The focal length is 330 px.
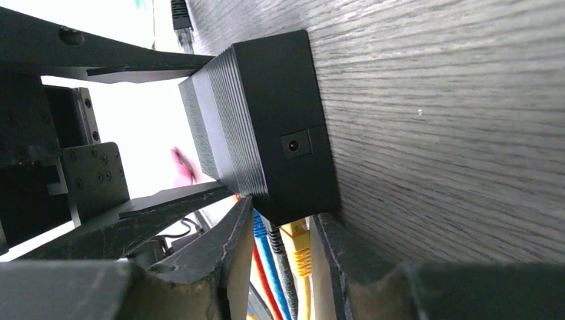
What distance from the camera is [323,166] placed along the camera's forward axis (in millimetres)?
124

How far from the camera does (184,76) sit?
202mm

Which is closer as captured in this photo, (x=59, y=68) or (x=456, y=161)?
(x=456, y=161)

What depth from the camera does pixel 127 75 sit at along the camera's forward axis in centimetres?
17.4

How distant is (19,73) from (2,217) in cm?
6.3

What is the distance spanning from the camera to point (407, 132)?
8.7 cm

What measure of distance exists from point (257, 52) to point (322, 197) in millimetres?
57

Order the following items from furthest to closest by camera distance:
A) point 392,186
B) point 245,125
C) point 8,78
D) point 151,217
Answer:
point 151,217 > point 8,78 > point 245,125 > point 392,186

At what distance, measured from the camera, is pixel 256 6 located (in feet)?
0.48

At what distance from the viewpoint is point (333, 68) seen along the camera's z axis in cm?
10.9

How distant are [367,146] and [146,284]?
0.269 ft

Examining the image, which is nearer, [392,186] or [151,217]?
[392,186]

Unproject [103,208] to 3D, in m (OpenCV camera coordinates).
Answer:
(-0.101, 0.027, 0.189)

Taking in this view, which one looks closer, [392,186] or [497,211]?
[497,211]

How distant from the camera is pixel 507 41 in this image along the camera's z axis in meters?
0.06

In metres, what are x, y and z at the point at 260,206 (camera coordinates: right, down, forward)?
(-0.009, 0.019, 0.134)

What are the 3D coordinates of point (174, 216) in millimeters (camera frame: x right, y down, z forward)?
(-59, 31, 180)

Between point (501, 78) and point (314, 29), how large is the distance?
0.216 feet

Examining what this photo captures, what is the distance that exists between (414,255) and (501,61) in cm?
6.1

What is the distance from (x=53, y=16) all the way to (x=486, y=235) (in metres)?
0.85

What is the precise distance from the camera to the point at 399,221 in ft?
0.33

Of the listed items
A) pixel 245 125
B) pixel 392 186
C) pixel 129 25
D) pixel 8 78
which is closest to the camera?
pixel 392 186

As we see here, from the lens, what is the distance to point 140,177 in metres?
0.81
